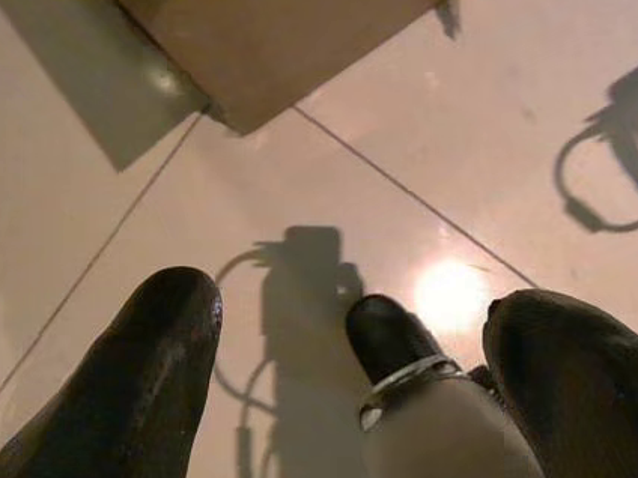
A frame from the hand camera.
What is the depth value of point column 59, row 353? 64.2 cm
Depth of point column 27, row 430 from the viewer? 6.3 cm
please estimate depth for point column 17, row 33 66.7 cm
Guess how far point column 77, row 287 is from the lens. 64.1 cm
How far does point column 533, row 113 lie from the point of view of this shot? 61.5 cm
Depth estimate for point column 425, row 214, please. 61.9 cm
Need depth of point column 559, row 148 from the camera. 61.1 cm
